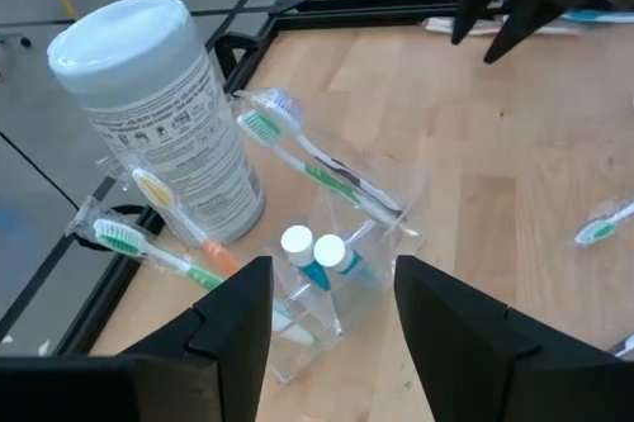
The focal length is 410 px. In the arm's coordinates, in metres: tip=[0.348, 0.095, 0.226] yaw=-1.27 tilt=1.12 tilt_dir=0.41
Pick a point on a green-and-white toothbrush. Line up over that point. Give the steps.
Green-and-white toothbrush: at (599, 230)
Spot straight below the gripper: below the image
Gap right in the image ≈ 0.195 m
Gap up in the image ≈ 0.145 m
Image right, in the arm's axes = (cos(yaw), sin(yaw)) = (cos(-1.27), sin(-1.27)) = (0.296, -0.955)
Image up, in the arm's axes = (-sin(yaw), cos(yaw)) = (0.955, 0.296)
Move = gap right × image right + gap up × image up = 0.195 × (0.296, -0.955) + 0.145 × (0.955, 0.296) = (0.196, -0.143) m
Goal = tip + move = (0.348, 0.095) + (0.196, -0.143) = (0.544, -0.048) m
Distance to move = √(0.196² + (-0.143)²) = 0.243 m
Lined up already (within 0.02 m)? 0.243 ≥ 0.02, so no
